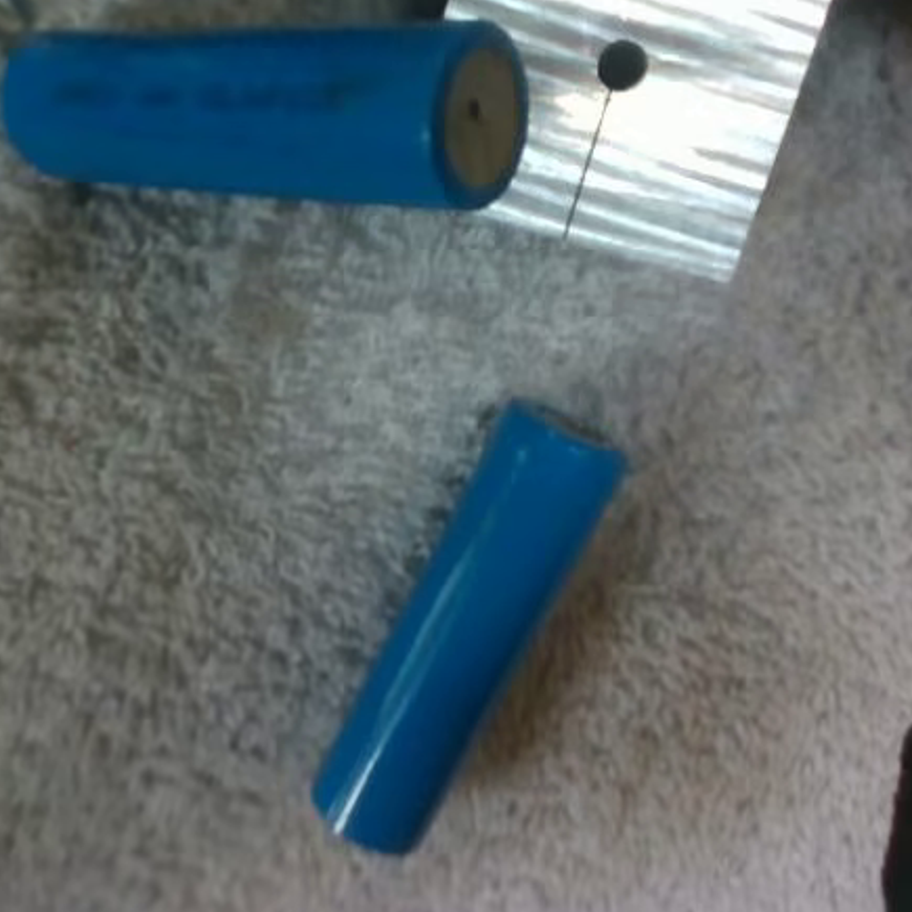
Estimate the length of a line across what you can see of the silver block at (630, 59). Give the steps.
Physical size ≈ 3.7 cm
Edge pixels: (448, 11), (792, 103)
Apparent size = sqrt((792 - 448)^2 + (103 - 11)^2) = 356 px
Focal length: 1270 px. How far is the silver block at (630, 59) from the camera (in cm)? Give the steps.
Depth = focal length * physical size / apparent size = 1270 * 3.7 / 356 = 13.2 cm
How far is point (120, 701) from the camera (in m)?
0.181
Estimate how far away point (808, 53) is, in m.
0.132
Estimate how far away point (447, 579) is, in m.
0.165
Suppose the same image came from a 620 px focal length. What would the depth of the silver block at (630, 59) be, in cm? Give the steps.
Depth = focal length * physical size / apparent size = 620 * 3.7 / 356 = 6.4 cm
